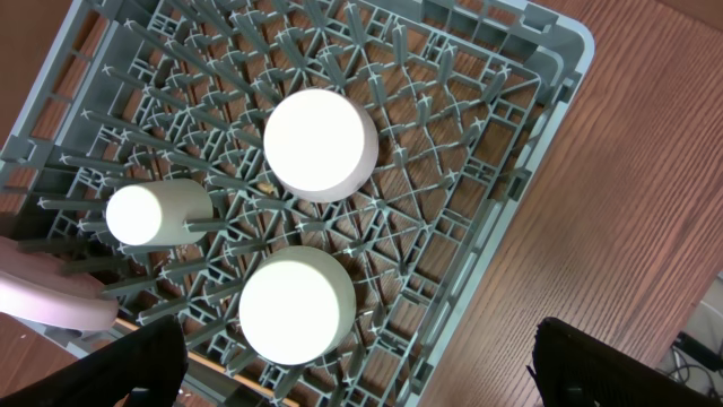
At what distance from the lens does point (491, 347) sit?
1.355 feet

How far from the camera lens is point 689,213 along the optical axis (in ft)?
1.273

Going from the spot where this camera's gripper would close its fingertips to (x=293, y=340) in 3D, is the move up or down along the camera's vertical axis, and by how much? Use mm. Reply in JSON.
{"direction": "down", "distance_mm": 95}

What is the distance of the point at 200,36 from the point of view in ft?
1.459

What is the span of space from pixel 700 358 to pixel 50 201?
1.746m

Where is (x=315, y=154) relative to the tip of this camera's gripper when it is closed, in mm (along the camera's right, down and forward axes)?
(-40, -80, 253)

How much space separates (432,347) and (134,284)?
33.2 centimetres

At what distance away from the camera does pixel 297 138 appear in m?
0.350

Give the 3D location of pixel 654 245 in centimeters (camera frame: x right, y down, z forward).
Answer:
(32.0, 4.7, 39.2)

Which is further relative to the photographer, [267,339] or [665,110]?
[665,110]

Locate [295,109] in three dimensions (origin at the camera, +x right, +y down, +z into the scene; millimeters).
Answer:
(-60, -89, 350)

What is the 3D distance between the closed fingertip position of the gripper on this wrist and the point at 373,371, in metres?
0.359

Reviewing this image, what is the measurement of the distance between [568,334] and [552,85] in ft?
1.199

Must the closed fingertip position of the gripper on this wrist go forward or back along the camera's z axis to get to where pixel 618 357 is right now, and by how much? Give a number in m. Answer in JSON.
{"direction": "back", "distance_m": 0.026}

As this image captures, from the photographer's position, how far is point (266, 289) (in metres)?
0.347

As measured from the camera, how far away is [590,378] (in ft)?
0.239

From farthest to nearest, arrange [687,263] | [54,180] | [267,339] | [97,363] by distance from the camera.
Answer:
[54,180], [687,263], [267,339], [97,363]

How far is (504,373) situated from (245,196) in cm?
36.0

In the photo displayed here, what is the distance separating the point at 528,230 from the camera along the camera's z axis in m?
0.411

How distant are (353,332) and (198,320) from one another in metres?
0.188

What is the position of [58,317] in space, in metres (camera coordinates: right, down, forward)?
(-0.260, 0.100, 0.314)

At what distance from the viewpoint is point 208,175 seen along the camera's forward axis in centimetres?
43.9

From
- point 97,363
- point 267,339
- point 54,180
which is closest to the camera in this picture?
point 97,363

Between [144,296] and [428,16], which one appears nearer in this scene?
[428,16]

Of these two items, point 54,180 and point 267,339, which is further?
point 54,180

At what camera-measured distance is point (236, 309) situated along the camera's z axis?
439mm

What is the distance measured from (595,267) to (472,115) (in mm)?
215
